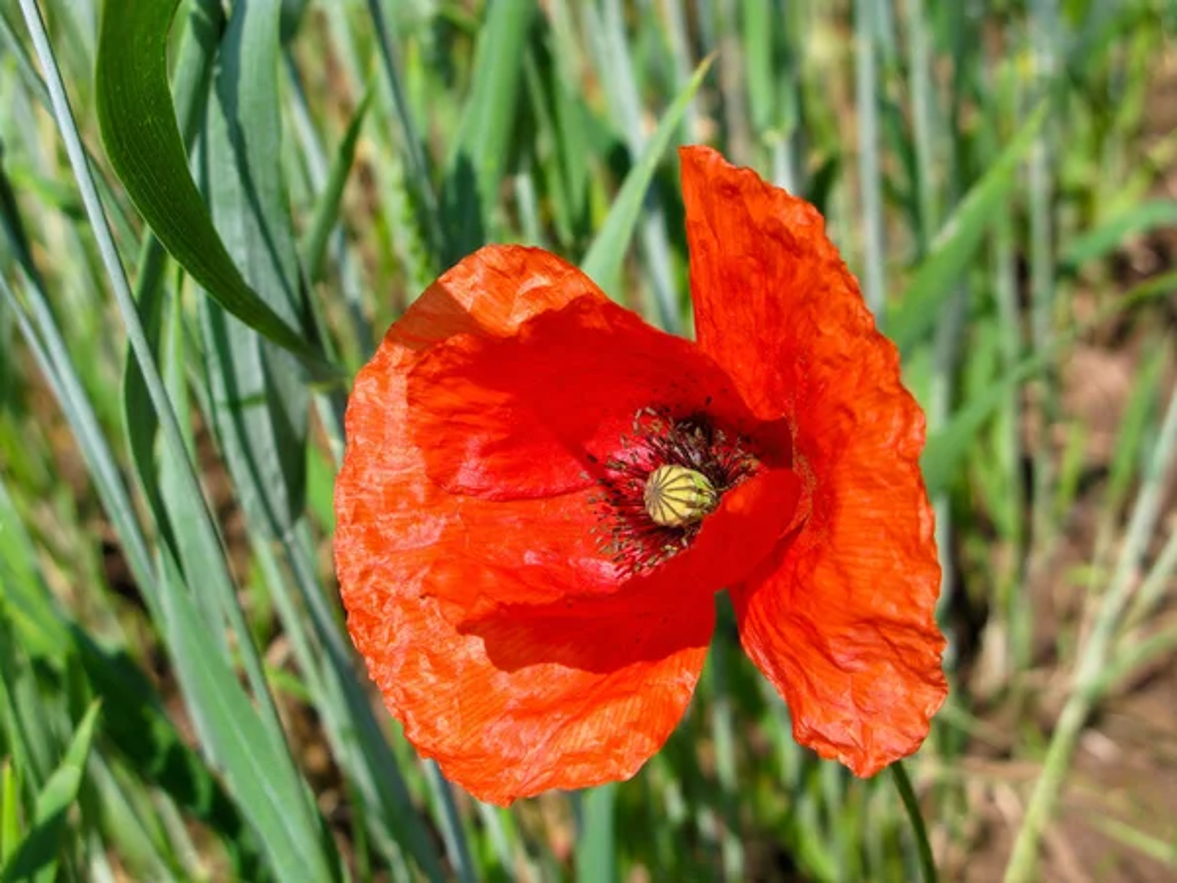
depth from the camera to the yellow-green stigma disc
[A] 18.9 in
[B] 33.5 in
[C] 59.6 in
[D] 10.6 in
D
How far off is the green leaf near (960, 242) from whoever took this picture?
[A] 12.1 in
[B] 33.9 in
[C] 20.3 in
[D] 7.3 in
A
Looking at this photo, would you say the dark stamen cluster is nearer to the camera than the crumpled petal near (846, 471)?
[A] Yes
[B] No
B
